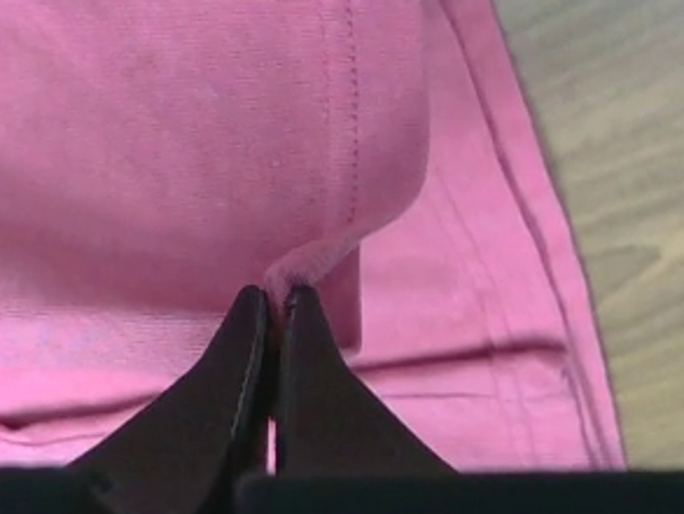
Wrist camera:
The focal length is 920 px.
Looking through the camera, the point at x=517, y=5 is about 7.5 in away.
The camera's distance to the point at x=143, y=19 comes out to 7.8 in.
The 3D distance between the point at x=468, y=26 and the point at x=122, y=307 comes to 4.7 in.
The point at x=587, y=307 appears at a camera distance of 9.6 in.
The camera sees the point at x=468, y=26 at a depth of 7.7 in.
Relative to the point at x=178, y=487, the point at x=673, y=22 is further back by 4.5 in.
